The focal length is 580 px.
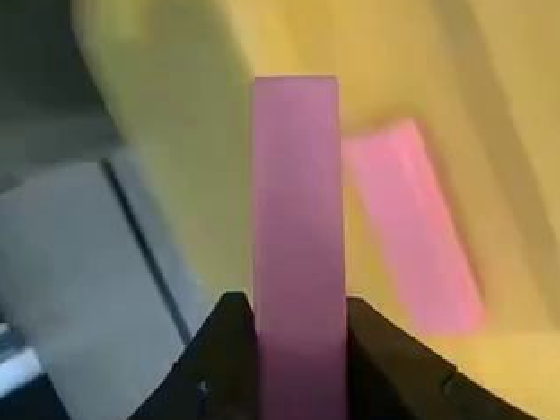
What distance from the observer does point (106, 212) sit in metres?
1.360

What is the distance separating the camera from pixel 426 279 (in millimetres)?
207

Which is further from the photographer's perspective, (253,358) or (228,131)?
(228,131)

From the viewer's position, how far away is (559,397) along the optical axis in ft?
0.644

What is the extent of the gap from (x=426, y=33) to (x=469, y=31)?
0.53 inches

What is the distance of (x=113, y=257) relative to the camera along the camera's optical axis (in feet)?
4.622

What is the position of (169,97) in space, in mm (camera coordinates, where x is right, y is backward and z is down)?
(-42, -221, -42)

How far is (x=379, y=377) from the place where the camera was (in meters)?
0.075

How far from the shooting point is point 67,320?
1691 mm

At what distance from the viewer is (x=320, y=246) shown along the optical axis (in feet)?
0.278

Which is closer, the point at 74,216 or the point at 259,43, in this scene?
the point at 259,43

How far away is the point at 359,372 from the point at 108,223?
4.452 feet

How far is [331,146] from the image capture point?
0.284 feet

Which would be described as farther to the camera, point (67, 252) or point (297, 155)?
point (67, 252)

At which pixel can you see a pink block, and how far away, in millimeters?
(297, 185), 86 millimeters

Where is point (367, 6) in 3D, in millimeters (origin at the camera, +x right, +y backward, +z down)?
(28, -190, -66)

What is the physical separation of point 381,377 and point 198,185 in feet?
0.490
